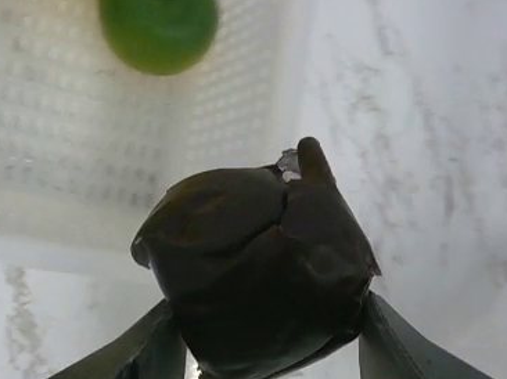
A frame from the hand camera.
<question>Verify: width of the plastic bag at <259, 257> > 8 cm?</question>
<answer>nope</answer>
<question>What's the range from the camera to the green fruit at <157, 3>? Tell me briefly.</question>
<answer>The depth is 31.1 cm.</answer>
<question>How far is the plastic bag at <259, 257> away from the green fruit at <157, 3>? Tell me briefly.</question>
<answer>24.1 cm or so.</answer>
